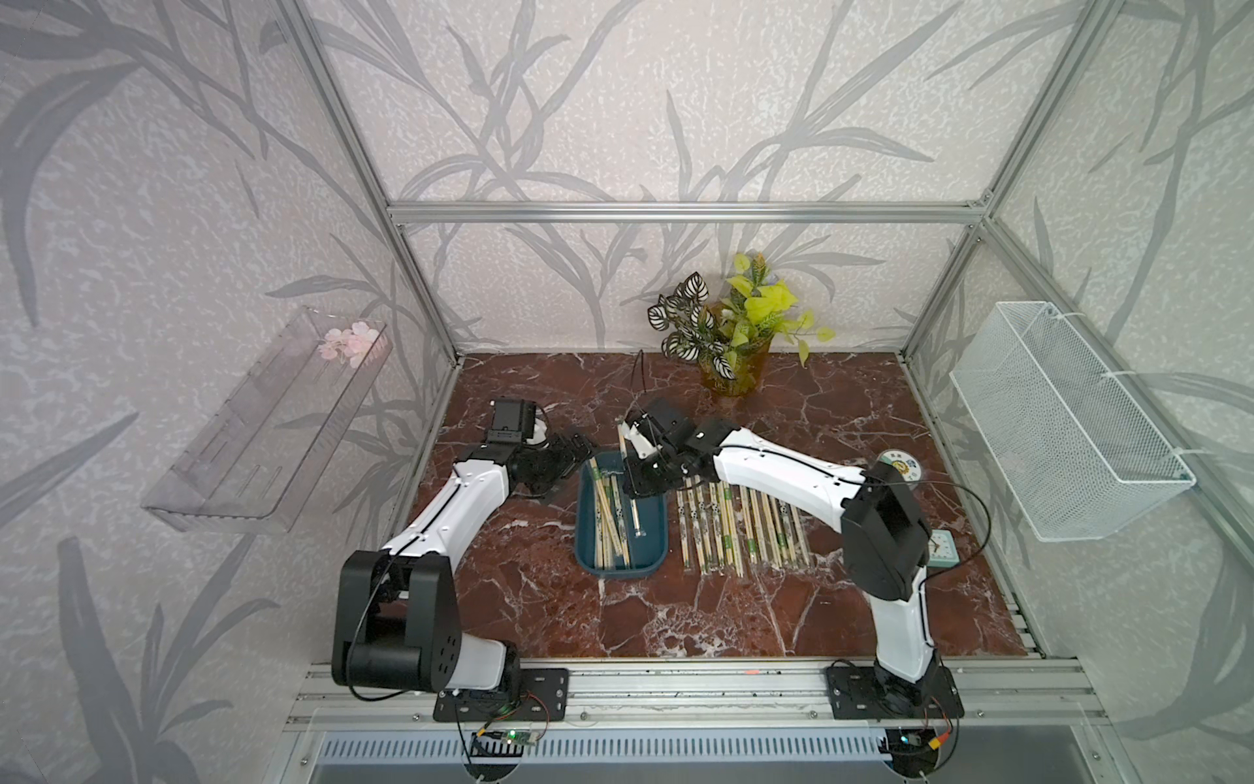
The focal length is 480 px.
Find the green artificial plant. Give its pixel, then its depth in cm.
(752, 308), 97.8 cm
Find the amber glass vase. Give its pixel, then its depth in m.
(748, 362), 1.183 m
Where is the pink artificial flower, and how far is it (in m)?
(351, 345), 0.779 m
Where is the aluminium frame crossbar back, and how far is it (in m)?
(403, 213), 0.944 m
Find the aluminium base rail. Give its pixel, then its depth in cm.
(990, 695), 76.0 cm
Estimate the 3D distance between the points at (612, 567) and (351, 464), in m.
0.520
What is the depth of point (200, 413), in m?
0.599
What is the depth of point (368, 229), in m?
0.932
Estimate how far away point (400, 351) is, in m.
1.057
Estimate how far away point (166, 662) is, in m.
0.556
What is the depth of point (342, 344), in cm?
77.6
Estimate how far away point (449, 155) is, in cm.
89.2
